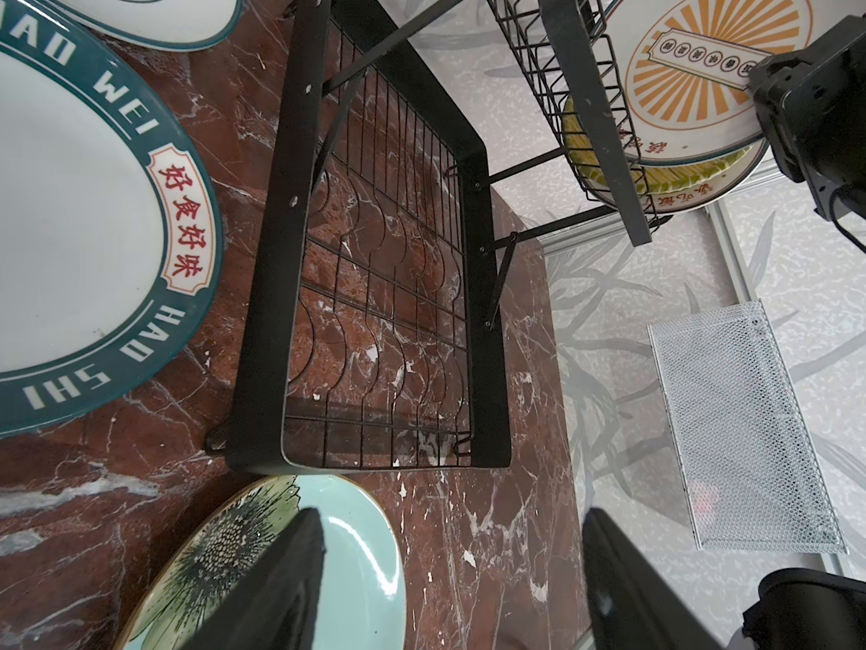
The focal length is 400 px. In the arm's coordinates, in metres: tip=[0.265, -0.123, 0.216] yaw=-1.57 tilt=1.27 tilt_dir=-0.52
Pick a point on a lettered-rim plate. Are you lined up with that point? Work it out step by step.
Lettered-rim plate: at (22, 402)
Spot straight below the gripper: (89, 536)
Error right in the image ≈ -0.047 m
Error up in the image ≈ 0.046 m
Image right, in the arm's axes = (cos(yaw), sin(yaw)) = (cos(-1.57), sin(-1.57)) = (0.001, -1.000)
Image up, in the arm's axes = (-sin(yaw), cos(yaw)) = (1.000, 0.001)
Move = error right · image right + error up · image up = -0.047 · (0.001, -1.000) + 0.046 · (1.000, 0.001) = (0.046, 0.047) m
Goal = tip + move = (0.265, -0.123) + (0.046, 0.047) = (0.311, -0.076) m
Length of the move = √(0.046² + 0.047²) = 0.066 m
Lined up (within 0.02 m)? 0.066 ≥ 0.02, so no
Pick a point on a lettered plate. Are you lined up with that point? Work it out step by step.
Lettered plate: at (58, 226)
Spot straight below the gripper: (89, 536)
Error right in the image ≈ -0.063 m
Error up in the image ≈ 0.127 m
Image right, in the arm's axes = (cos(yaw), sin(yaw)) = (cos(-1.57), sin(-1.57)) = (0.001, -1.000)
Image up, in the arm's axes = (-sin(yaw), cos(yaw)) = (1.000, 0.001)
Move = error right · image right + error up · image up = -0.063 · (0.001, -1.000) + 0.127 · (1.000, 0.001) = (0.127, 0.063) m
Goal = tip + move = (0.265, -0.123) + (0.127, 0.063) = (0.392, -0.060) m
Length of the move = √(0.127² + 0.063²) = 0.142 m
Lined up (within 0.02 m)? 0.142 ≥ 0.02, so no
